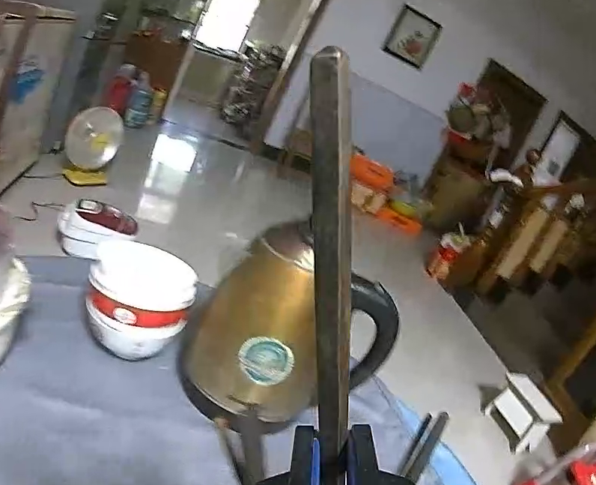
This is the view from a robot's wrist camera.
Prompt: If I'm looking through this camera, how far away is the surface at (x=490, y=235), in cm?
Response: Close to 308.2 centimetres.

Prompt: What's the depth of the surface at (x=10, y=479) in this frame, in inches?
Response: The surface at (x=10, y=479) sits about 11.6 inches away.

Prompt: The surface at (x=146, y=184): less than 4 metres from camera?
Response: yes

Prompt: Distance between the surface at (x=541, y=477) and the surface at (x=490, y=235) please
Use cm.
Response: About 202.7 centimetres, straight-line.

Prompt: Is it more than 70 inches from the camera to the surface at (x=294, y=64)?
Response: yes

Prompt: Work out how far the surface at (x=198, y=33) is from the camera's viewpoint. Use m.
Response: 4.148 metres or so.

